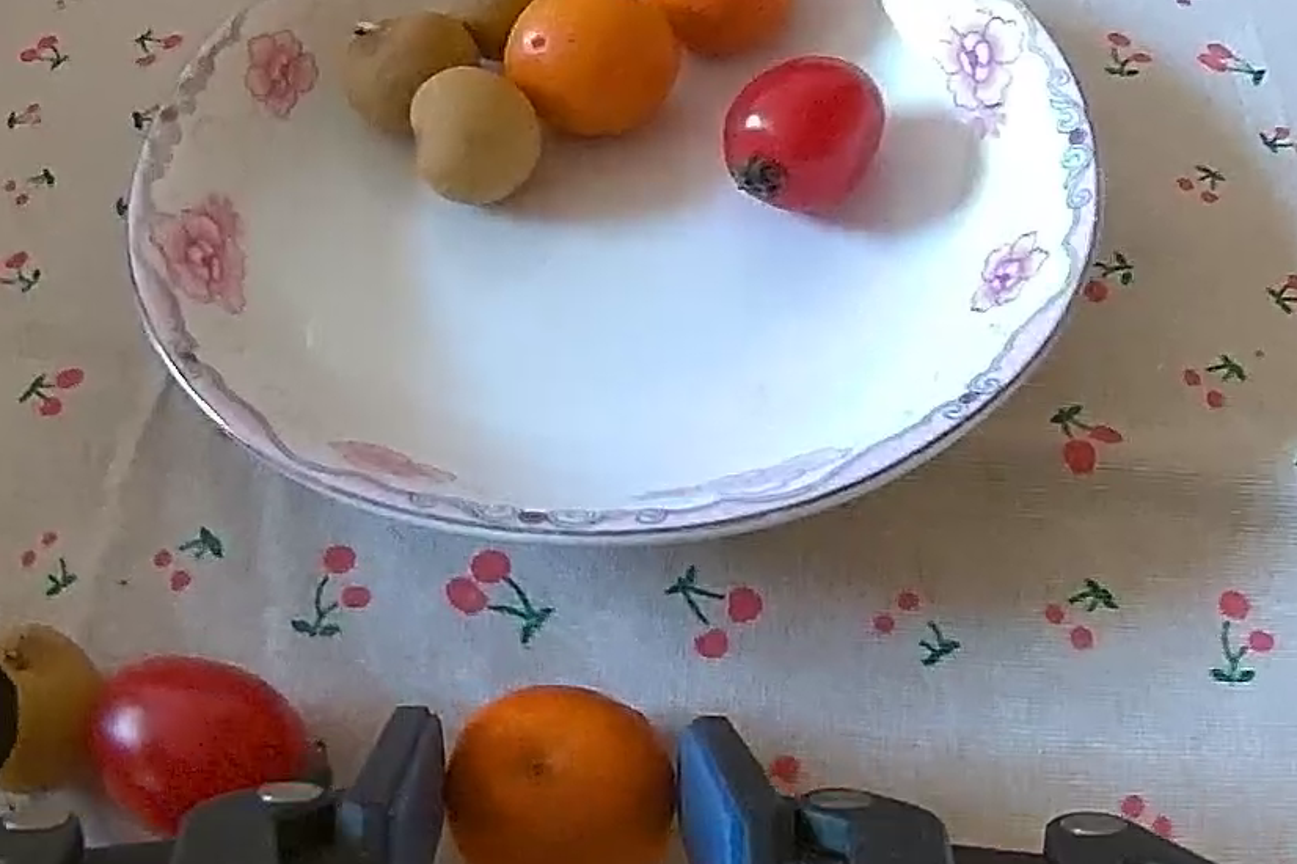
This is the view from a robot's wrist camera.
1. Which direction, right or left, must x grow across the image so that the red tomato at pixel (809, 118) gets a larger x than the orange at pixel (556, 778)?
right
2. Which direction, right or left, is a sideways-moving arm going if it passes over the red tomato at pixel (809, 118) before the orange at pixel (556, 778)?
left
